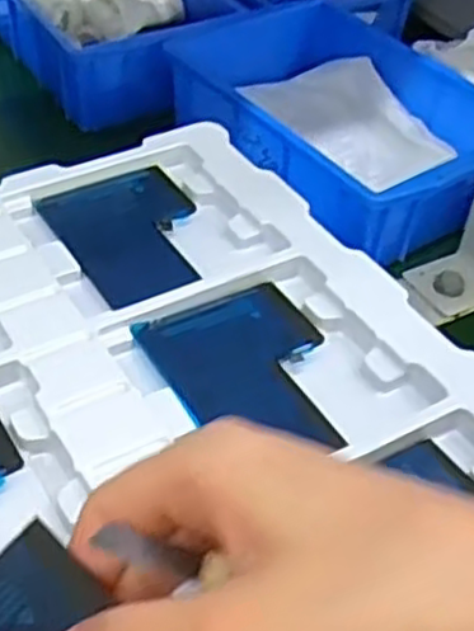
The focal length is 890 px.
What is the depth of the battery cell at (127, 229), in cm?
41.0
